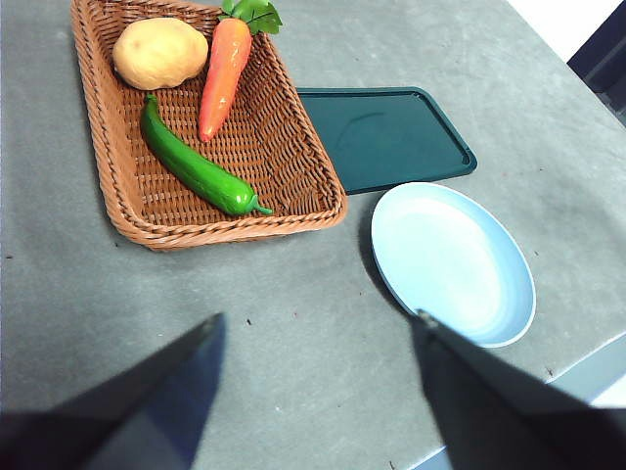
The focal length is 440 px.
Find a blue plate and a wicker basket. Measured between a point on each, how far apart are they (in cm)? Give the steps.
Blue plate: at (448, 259), depth ≈ 48.8 cm
Wicker basket: at (268, 142), depth ≈ 45.4 cm
Gap in the image plane ≈ 22.9 cm
Depth gap = 48.8 − 45.4 = 3.4 cm
Distance = √(gap in the image plane² + depth gap²) = √(22.9² + 3.4²) = 23.2 cm
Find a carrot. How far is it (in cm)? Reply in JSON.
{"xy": [252, 17], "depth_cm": 45.8}
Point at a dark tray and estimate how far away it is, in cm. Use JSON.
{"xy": [387, 137], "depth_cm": 56.4}
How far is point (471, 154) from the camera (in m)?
0.61
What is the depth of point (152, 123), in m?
0.40
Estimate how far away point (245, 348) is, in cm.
34.8
